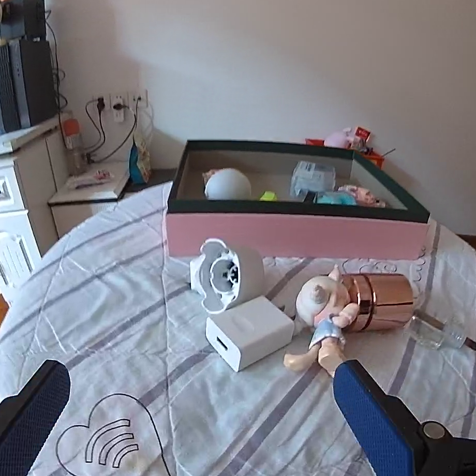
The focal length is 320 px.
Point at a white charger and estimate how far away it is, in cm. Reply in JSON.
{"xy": [256, 328], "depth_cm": 20.8}
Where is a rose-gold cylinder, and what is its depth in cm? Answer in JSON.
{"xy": [383, 297], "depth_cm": 20.5}
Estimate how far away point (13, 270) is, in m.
1.151
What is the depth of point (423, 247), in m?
0.322
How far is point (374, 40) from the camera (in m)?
1.043
